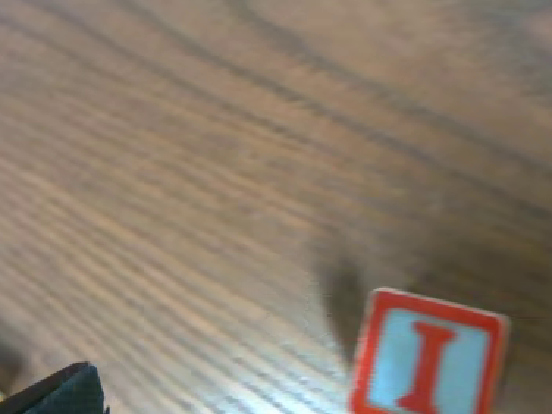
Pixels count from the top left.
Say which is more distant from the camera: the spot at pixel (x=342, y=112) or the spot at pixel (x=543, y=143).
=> spot at pixel (x=342, y=112)
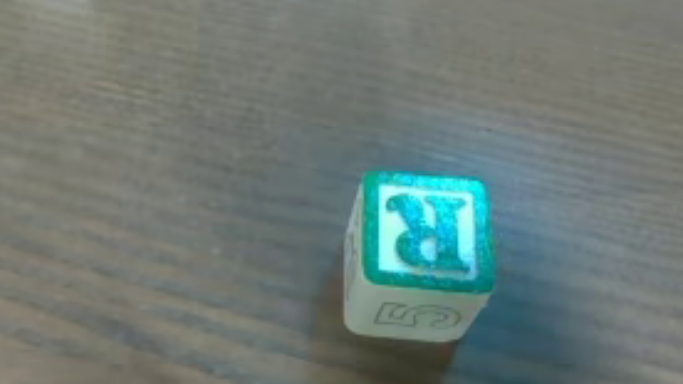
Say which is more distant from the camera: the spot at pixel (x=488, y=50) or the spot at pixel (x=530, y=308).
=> spot at pixel (x=488, y=50)
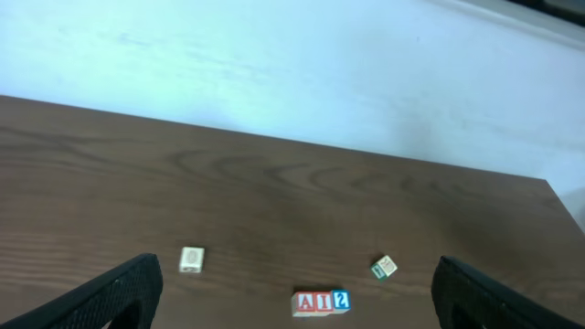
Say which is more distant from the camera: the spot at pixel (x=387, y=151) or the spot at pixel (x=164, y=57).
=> spot at pixel (x=387, y=151)
